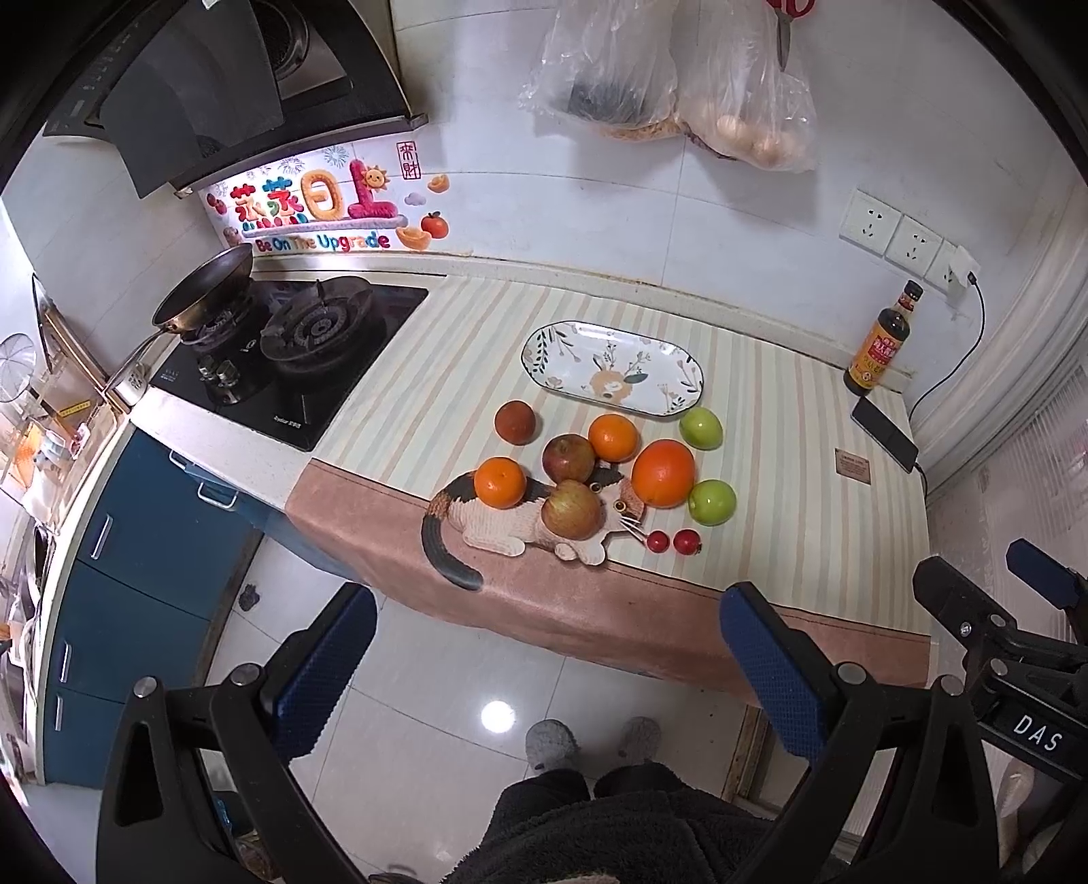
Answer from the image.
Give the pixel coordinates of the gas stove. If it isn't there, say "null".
(293, 354)
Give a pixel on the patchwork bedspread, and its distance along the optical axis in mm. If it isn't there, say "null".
null
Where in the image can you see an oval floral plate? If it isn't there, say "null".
(670, 354)
